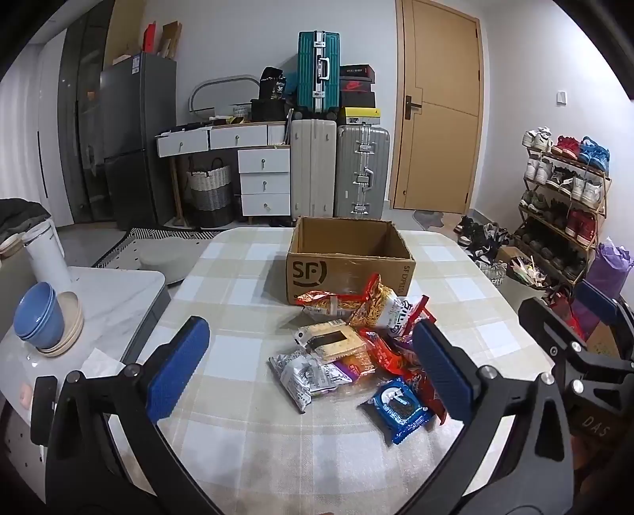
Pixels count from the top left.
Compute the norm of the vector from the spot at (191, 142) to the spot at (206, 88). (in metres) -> Around 0.70 m.
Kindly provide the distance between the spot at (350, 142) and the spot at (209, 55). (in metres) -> Around 1.65 m.
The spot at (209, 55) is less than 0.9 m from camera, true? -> No.
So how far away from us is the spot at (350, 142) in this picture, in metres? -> Around 1.67 m.
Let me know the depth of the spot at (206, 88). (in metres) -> Around 1.76 m.
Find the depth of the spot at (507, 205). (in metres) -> Around 1.93 m.
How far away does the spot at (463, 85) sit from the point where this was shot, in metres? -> Around 1.80 m.
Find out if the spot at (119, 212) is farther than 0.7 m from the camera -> Yes.
